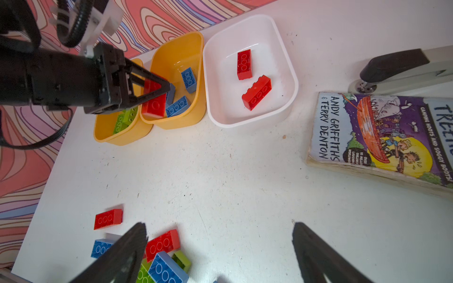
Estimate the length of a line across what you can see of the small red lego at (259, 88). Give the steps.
True size ≈ 7.0 cm
Edges: (244, 105), (269, 78)
Apparent size = √((269 − 244)² + (105 − 78)²) = 37 px
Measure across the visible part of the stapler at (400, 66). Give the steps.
True size ≈ 5.9 cm
Edges: (397, 51), (405, 90)
Apparent size = √((405 − 397)² + (90 − 51)²) = 40 px
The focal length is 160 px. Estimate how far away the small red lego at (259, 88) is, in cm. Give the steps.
Distance from the camera = focal length × true size ÷ apparent size = 160 × 7.0 ÷ 37 = 30.3 cm
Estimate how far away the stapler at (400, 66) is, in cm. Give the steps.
Distance from the camera = focal length × true size ÷ apparent size = 160 × 5.9 ÷ 40 = 23.6 cm
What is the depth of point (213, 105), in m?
0.326
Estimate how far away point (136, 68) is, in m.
0.223
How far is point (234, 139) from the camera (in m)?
0.339
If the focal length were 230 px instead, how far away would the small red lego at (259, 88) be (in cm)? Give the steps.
Distance from the camera = focal length × true size ÷ apparent size = 230 × 7.0 ÷ 37 = 43.5 cm
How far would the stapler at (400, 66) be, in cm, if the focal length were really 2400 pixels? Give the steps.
Distance from the camera = focal length × true size ÷ apparent size = 2400 × 5.9 ÷ 40 = 354.0 cm
